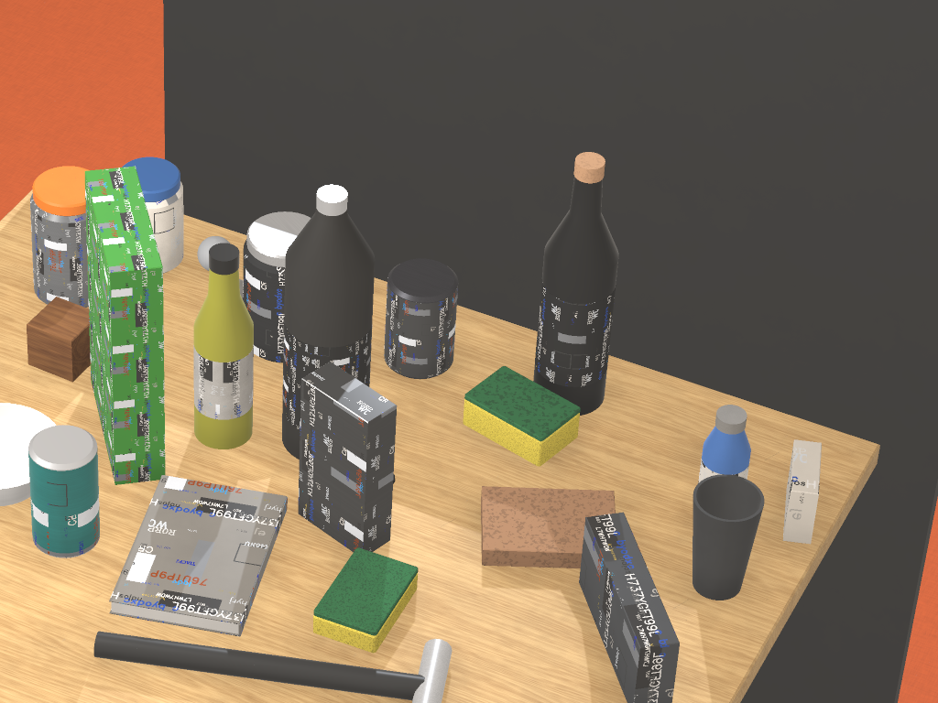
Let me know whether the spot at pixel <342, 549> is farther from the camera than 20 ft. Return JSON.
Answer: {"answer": false}
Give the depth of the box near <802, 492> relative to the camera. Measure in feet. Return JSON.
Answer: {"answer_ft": 10.2}
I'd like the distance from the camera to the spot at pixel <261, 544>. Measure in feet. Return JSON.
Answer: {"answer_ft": 10.1}
